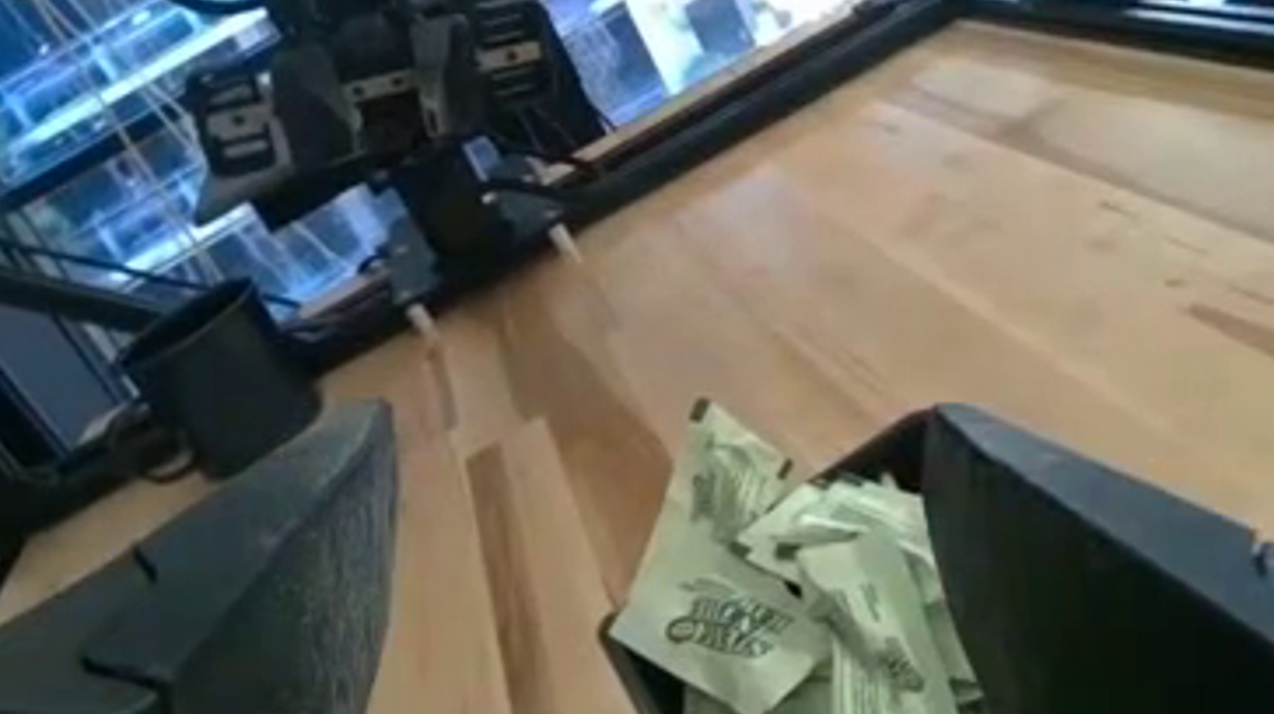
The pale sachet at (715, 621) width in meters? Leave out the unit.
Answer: 0.035
